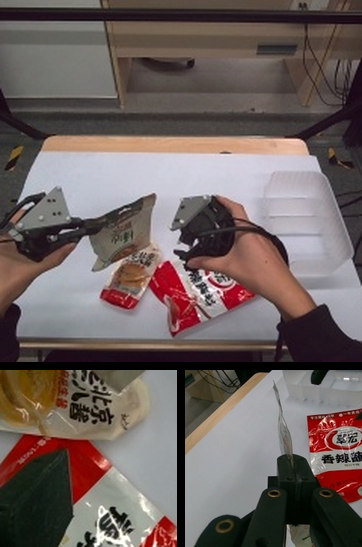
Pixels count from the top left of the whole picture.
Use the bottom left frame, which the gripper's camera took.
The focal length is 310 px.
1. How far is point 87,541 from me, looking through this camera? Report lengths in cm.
Roughly 23.0cm from the viewpoint.
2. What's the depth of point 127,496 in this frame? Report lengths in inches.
About 9.7in from the camera.
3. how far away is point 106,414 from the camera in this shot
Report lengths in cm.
About 25.5cm from the camera.
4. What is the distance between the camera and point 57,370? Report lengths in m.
Estimated at 0.252m.
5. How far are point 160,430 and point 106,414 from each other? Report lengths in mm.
Estimated: 52mm.
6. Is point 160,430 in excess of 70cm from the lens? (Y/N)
N.
